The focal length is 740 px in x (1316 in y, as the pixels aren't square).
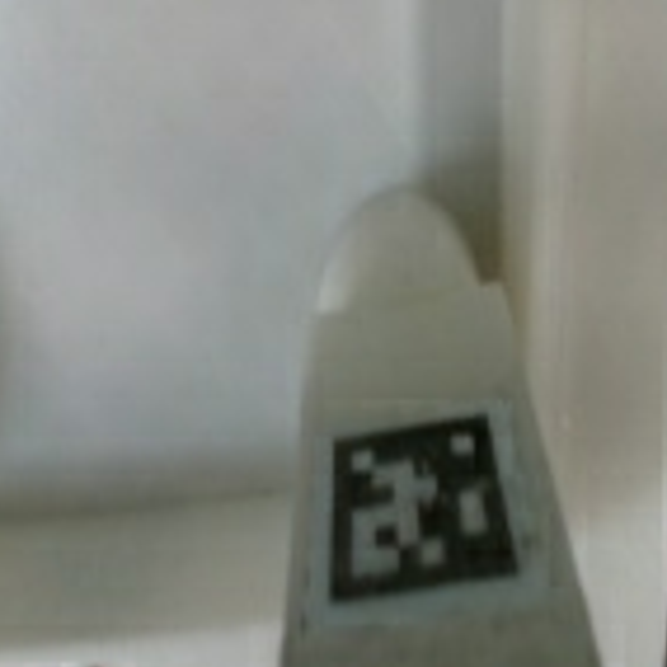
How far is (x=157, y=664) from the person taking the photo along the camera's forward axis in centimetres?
13.2

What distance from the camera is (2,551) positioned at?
14.9 centimetres

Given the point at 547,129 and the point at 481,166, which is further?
the point at 481,166

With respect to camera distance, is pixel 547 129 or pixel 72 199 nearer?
pixel 547 129

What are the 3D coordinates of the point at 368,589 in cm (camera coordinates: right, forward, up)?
(0.4, 7.9, -1.6)

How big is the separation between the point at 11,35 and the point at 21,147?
0.037 ft

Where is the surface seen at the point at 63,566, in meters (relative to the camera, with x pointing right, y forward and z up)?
(-0.052, 0.145, -0.025)

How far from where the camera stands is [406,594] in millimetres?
78

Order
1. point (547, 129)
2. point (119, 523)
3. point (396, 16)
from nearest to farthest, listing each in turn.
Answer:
point (547, 129) → point (396, 16) → point (119, 523)

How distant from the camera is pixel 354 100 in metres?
0.134

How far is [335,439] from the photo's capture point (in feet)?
0.319

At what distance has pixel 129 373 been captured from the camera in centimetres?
14.6

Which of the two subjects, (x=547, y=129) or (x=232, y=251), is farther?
(x=232, y=251)

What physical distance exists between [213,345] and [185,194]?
0.017m

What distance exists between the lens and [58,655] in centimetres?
13.2

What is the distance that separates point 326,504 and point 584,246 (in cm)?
5.0

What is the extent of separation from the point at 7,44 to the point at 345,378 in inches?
2.82

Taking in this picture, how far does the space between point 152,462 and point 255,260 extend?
3.2 centimetres

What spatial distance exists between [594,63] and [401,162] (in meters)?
0.039

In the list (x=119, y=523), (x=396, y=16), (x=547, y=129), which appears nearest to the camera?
(x=547, y=129)

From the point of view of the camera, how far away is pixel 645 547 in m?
0.126

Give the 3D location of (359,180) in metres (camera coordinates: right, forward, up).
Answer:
(0.005, 0.137, 0.016)

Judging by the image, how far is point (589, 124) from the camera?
0.357ft
